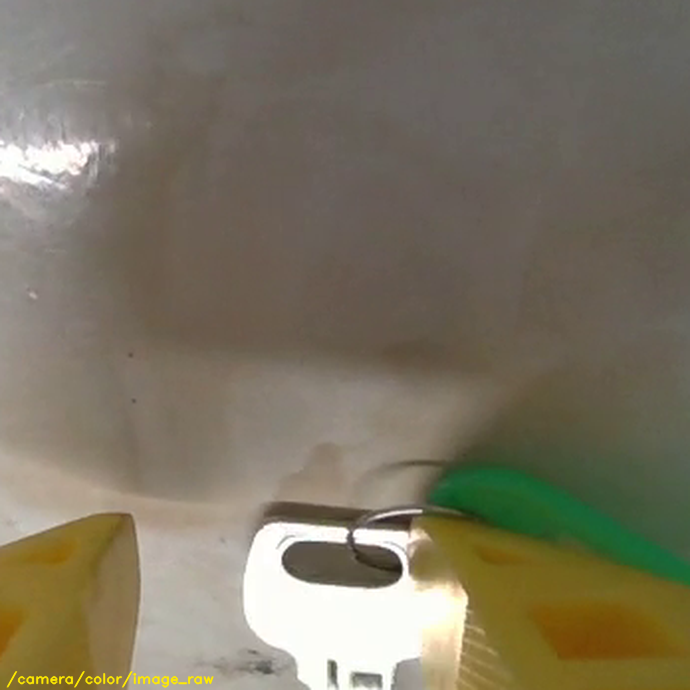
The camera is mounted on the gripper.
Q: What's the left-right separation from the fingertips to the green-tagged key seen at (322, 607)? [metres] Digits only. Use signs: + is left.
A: -0.006
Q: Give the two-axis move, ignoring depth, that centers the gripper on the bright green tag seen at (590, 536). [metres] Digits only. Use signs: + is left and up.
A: (-0.034, +0.009)
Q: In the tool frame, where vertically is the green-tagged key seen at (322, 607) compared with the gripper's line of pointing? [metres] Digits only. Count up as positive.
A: -0.011
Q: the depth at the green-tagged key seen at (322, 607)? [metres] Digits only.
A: 0.099
